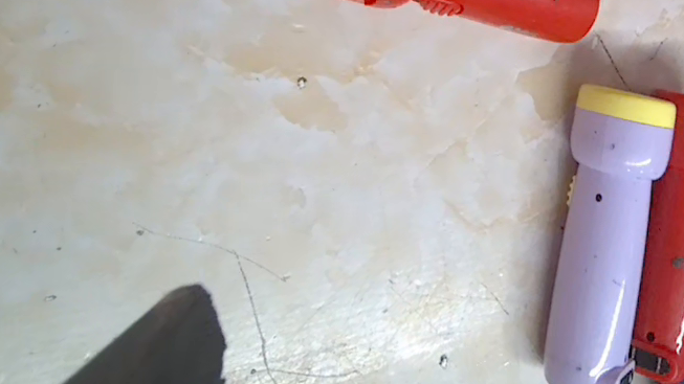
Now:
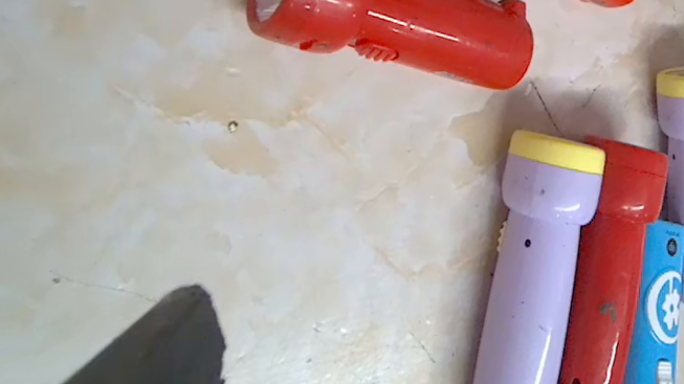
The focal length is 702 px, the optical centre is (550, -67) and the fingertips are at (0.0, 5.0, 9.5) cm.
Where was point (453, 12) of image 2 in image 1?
out of view
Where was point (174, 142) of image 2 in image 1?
[245, 98]
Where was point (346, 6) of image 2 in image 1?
out of view
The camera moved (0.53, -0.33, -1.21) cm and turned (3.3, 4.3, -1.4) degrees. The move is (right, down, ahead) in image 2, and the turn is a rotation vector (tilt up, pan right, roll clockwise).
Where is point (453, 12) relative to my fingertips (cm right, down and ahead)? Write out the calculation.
In image 1: out of view, so can't triangulate
Depth ≈ 29.5 cm
Right of the camera ≈ -4.1 cm
Down from the camera ≈ 3.1 cm
Offset = (right, down, depth) - fingertips = (-4.1, 3.1, 29.5) - (0.0, 5.0, 9.5) = (-4.1, -1.9, 20.0) cm
Would the fingertips close on that exact spot? no
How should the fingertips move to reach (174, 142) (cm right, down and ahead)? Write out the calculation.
In image 1: (245, 98)
Lens distortion: small
With the camera's turn undone = (245, 98) rotated by (-3.3, -4.3, 1.4) degrees = (170, 140)
Shift in x = 170 - 174 = -4 px, too small to triangulate
Depth ≈ 25.2 cm
Right of the camera ≈ -13.5 cm
Down from the camera ≈ 7.1 cm
Offset = (right, down, depth) - fingertips = (-13.5, 7.1, 25.2) - (0.0, 5.0, 9.5) = (-13.5, 2.1, 15.7) cm
Would the fingertips close on that exact spot? no
